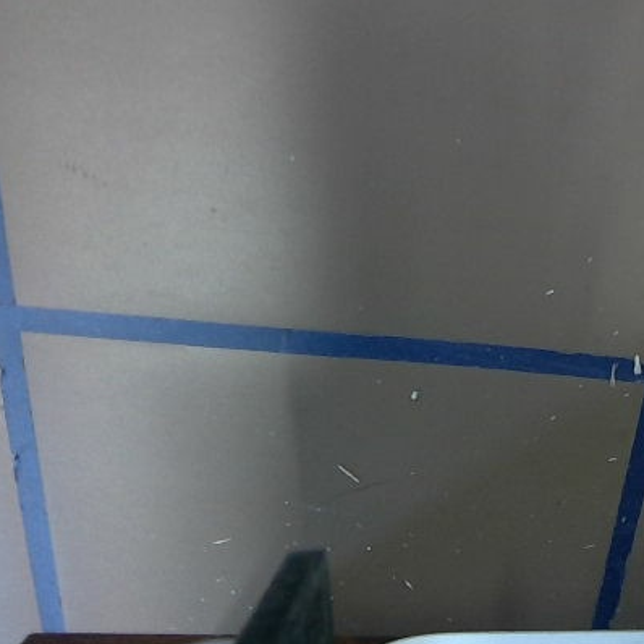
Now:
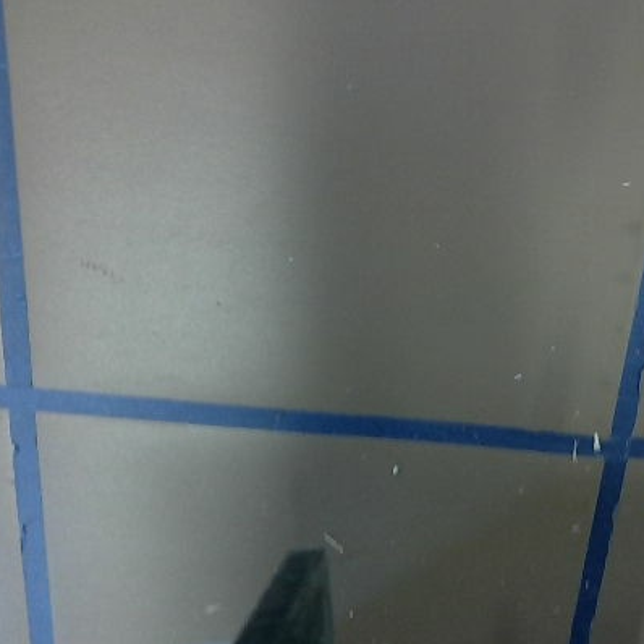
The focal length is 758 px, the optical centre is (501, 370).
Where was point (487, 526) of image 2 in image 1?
[516, 457]
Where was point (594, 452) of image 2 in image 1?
[635, 376]
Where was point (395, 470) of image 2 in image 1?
[414, 395]
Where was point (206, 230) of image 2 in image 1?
[195, 124]
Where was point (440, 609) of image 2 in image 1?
[465, 544]
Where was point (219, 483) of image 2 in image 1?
[223, 409]
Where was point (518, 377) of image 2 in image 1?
[550, 293]
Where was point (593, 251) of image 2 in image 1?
[637, 145]
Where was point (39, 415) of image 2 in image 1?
[25, 335]
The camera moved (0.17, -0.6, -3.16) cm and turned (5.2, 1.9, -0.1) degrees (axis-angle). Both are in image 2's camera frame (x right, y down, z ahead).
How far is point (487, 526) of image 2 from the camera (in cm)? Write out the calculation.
In image 1: (516, 457)
Lens distortion: small
Without the rotation = (516, 457) rotated by (-5.2, -1.9, 0.1) degrees = (491, 528)
Disparity in x = 491 − 487 = 4 px, too small to triangulate
Estimated depth ≈ 33.0 cm
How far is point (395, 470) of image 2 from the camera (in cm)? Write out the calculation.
In image 1: (414, 395)
Lens distortion: small
Without the rotation = (414, 395) rotated by (-5.2, -1.9, 0.1) degrees = (388, 464)
Disparity in x = 388 − 395 = -7 px, too small to triangulate
Estimated depth ≈ 31.7 cm
